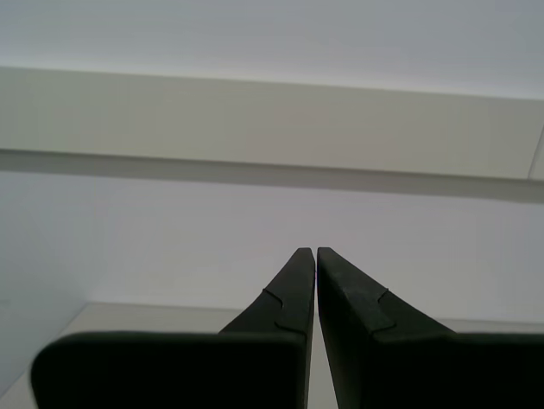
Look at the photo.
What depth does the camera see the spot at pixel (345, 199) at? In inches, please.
21.2 inches
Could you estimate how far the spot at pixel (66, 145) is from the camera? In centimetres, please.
44.4 centimetres
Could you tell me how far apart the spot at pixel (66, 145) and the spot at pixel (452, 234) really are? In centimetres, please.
60.6 centimetres
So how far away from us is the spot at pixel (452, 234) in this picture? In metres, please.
0.575 metres
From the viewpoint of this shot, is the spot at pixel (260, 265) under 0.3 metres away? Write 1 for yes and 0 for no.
0
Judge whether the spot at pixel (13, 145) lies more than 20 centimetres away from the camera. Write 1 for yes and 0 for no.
1
